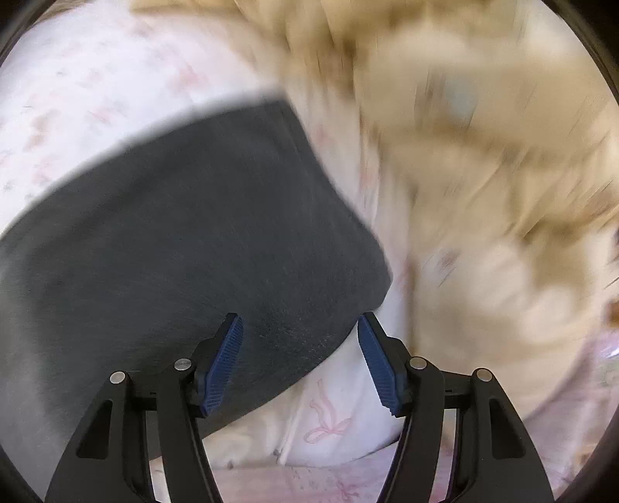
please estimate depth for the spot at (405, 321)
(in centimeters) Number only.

21.0

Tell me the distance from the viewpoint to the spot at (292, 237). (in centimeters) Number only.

18.5

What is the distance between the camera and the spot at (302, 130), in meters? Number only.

0.227

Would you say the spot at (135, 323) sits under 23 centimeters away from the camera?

yes

